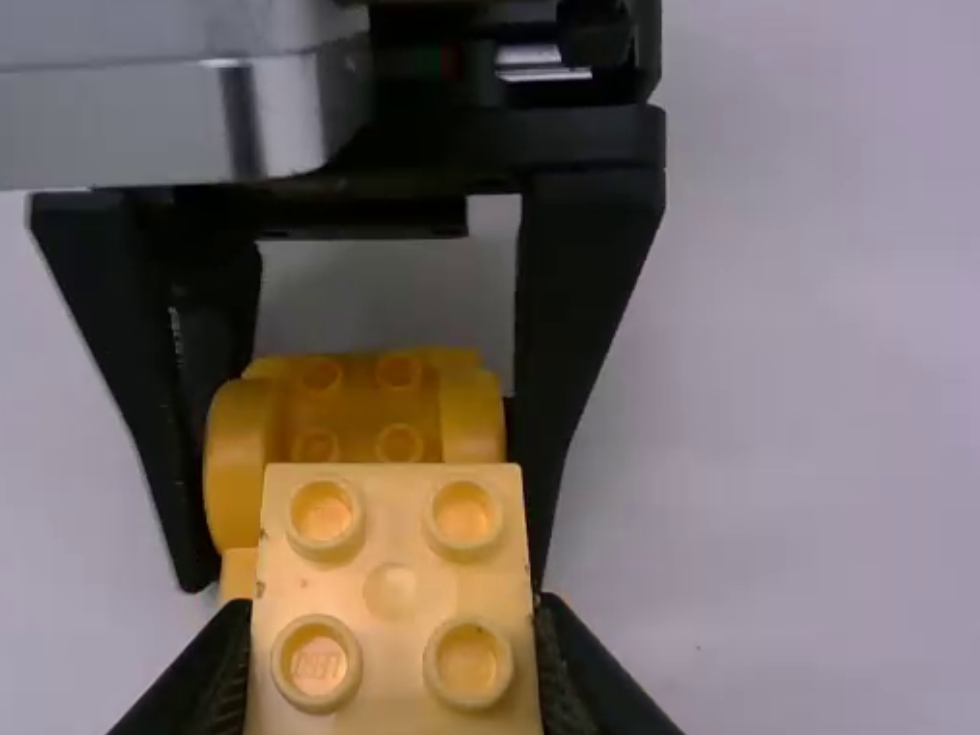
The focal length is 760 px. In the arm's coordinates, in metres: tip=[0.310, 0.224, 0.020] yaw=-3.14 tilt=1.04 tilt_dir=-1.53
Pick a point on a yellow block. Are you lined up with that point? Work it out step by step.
Yellow block: pixel (394, 676)
Where the gripper would land, going straight down: (391, 639)
Error right in the picture ≈ 0.001 m
Error up in the picture ≈ -0.007 m
Picture right, in the arm's axes = (cos(yaw), sin(yaw)) = (cos(-3.14), sin(-3.14)) = (-1.000, -0.002)
Picture up, in the arm's axes = (-sin(yaw), cos(yaw)) = (0.002, -1.000)
Move = error right × picture right + error up × picture up = 0.001 × (-1.000, -0.002) + (-0.007) × (0.002, -1.000) = (-0.001, 0.007) m
Goal = tip + move = (0.310, 0.224) + (-0.001, 0.007) = (0.309, 0.231) m
Distance to move = √((-0.001)² + 0.007²) = 0.007 m
Lined up (within 0.02 m)? 0.007 < 0.02, so yes
